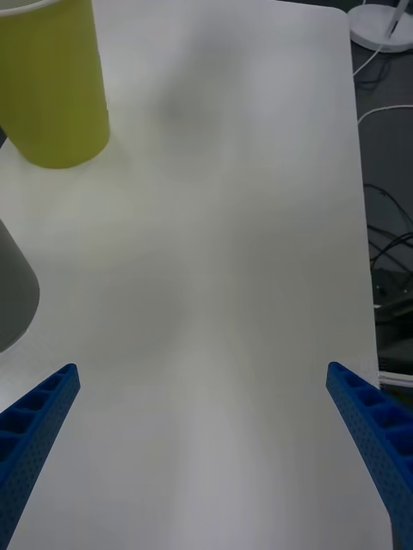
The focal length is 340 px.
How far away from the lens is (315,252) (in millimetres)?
482

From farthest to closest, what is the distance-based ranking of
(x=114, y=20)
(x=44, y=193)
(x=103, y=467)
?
(x=114, y=20) → (x=44, y=193) → (x=103, y=467)

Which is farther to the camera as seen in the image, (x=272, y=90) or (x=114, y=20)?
(x=114, y=20)

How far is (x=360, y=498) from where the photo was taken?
13.59 inches

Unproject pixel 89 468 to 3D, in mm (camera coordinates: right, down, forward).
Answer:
(-123, 203, 354)

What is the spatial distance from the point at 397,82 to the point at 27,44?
2.354 metres

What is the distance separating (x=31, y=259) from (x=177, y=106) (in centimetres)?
38.1

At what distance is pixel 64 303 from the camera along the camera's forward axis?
1.439 ft

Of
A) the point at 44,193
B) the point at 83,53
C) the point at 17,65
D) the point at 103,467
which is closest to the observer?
the point at 103,467

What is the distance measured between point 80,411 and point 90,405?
0.50 inches

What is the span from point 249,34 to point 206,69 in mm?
161

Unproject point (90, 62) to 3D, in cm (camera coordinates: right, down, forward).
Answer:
(-15.2, -28.6, 44.6)

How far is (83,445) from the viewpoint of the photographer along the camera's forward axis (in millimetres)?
364

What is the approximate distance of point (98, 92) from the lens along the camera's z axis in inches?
19.41

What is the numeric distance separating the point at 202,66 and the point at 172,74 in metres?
0.066

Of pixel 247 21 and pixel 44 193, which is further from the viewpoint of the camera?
pixel 247 21

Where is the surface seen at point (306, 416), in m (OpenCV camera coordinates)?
(0.115, 0.159, 0.382)

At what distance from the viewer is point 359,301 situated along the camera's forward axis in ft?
1.474

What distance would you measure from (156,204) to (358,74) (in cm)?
218.5

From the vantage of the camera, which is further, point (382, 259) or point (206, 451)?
point (382, 259)

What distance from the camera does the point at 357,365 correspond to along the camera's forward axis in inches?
16.11

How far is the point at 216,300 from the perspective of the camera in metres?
0.444

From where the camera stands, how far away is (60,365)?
1.320ft
